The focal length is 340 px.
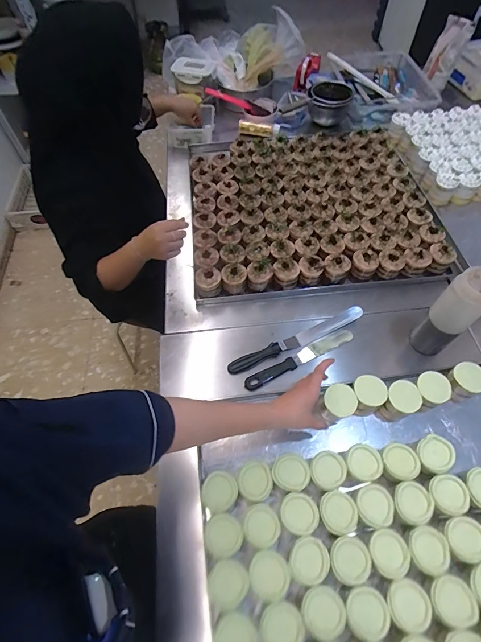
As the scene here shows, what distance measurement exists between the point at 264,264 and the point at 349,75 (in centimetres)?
98.5

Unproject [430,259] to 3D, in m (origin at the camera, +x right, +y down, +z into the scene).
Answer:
(0.426, -0.138, 0.766)

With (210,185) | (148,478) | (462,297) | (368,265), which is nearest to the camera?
(462,297)

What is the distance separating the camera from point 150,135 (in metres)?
2.492

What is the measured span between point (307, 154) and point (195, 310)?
0.571 meters

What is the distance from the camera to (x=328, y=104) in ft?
3.587

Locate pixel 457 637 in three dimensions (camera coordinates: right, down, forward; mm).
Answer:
(279, 407, 440)

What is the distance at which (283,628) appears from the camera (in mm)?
447

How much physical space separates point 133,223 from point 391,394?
756 mm

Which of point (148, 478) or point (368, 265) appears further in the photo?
point (148, 478)

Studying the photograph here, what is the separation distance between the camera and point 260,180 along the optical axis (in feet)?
3.041

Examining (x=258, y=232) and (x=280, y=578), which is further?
(x=258, y=232)

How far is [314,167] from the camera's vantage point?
94.3 cm

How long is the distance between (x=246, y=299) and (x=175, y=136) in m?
0.634

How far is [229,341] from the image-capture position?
747 mm

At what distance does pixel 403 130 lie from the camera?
3.384 feet

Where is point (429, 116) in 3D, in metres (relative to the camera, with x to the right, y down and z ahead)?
(0.570, -0.616, 1.032)

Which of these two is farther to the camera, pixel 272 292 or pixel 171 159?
pixel 171 159

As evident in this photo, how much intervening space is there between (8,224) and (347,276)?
1.898 m

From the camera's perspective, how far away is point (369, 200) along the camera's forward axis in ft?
2.857

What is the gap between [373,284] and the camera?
810 mm

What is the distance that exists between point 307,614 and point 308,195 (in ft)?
2.759

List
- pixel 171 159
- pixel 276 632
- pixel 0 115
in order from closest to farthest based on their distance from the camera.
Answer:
pixel 276 632
pixel 171 159
pixel 0 115
